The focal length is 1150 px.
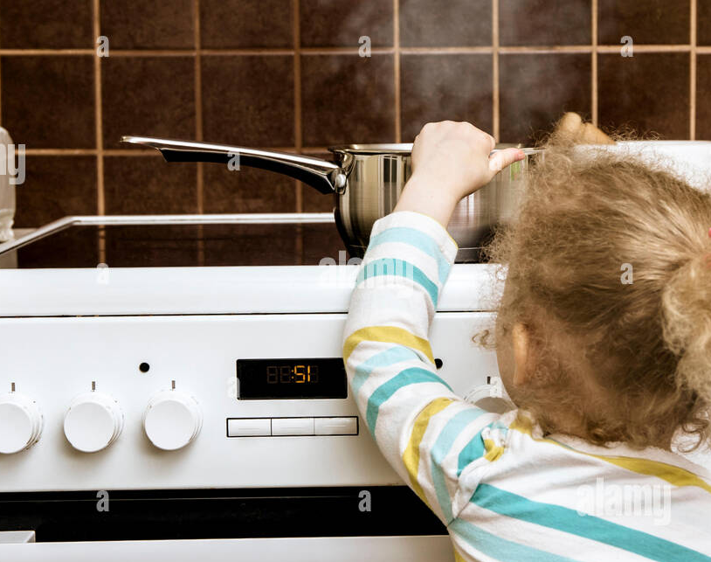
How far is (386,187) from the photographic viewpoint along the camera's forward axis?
1068 millimetres

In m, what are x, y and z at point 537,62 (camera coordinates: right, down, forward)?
(0.26, -0.31, 1.65)

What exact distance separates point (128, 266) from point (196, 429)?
0.18m

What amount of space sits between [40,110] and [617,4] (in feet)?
2.75

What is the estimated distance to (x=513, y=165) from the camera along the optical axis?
3.53 feet

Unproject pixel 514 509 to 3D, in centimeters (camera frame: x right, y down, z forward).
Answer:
(11, 16, 81)

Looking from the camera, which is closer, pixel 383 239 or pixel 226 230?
pixel 383 239

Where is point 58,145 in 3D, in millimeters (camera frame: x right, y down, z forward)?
(-427, -195, 1666)

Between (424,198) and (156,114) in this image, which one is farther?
(156,114)

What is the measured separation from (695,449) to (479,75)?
87 centimetres

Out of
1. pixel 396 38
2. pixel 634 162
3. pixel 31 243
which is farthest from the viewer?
pixel 396 38

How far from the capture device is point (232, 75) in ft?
5.46

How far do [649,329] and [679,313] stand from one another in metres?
0.05

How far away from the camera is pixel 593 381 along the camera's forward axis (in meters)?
0.80

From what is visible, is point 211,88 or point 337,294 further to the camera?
point 211,88

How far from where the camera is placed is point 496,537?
82 centimetres

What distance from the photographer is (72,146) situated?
1.67 m

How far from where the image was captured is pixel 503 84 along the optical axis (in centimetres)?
166

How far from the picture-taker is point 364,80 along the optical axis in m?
1.66

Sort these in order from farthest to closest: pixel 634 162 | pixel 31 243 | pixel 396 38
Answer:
1. pixel 396 38
2. pixel 31 243
3. pixel 634 162

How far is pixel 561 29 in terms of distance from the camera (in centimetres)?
165

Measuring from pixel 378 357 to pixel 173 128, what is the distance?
2.87 feet

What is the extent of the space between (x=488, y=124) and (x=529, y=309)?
0.87 metres
